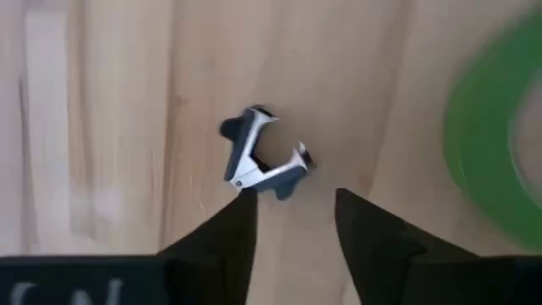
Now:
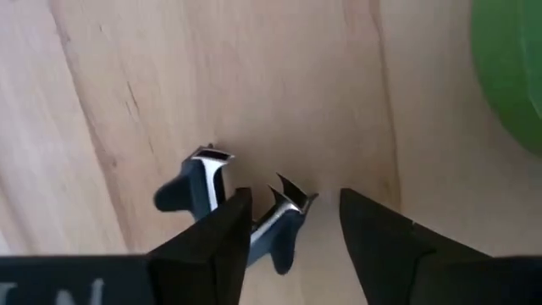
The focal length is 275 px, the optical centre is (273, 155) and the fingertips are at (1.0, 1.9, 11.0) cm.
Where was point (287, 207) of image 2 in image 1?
[300, 161]
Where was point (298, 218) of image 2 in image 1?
[303, 175]
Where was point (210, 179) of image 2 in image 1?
[255, 127]
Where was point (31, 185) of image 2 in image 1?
[106, 99]
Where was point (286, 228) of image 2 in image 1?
[291, 180]
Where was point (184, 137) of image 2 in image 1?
[239, 98]
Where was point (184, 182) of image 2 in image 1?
[240, 122]
